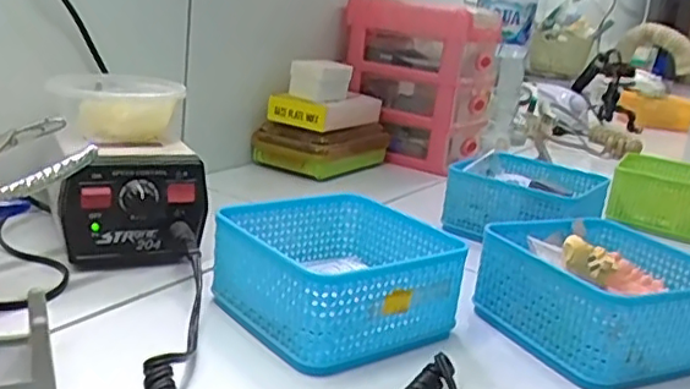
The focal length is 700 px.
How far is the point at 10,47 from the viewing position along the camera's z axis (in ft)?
1.881

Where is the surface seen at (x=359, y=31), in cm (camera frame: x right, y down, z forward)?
(1.9, -21.9, 94.4)

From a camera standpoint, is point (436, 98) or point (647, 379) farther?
point (436, 98)

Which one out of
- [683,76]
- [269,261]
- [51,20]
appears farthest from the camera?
[683,76]

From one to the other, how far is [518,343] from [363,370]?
0.393 feet

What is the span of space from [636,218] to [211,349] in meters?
0.523

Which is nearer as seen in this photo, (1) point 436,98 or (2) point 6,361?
(2) point 6,361

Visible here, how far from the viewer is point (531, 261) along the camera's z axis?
457 mm

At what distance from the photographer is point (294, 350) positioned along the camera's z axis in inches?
16.13

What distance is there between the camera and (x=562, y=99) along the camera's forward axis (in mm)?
1361

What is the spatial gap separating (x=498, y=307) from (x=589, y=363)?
0.266 feet

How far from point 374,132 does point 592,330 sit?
1.739ft

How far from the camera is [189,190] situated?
0.520 meters

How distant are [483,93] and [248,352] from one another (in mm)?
634

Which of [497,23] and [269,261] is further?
[497,23]

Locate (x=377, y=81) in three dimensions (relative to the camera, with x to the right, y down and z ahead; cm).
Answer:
(4.4, -15.5, 96.4)

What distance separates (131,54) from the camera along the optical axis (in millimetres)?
772

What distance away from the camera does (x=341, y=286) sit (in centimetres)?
39.5

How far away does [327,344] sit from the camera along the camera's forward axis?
1.323ft

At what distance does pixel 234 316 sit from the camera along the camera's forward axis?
1.515 feet

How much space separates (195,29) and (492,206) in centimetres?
35.2

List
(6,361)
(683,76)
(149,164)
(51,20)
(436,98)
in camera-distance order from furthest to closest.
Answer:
1. (683,76)
2. (436,98)
3. (51,20)
4. (149,164)
5. (6,361)

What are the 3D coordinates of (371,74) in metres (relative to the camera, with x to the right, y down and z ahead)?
(0.036, -0.165, 0.965)
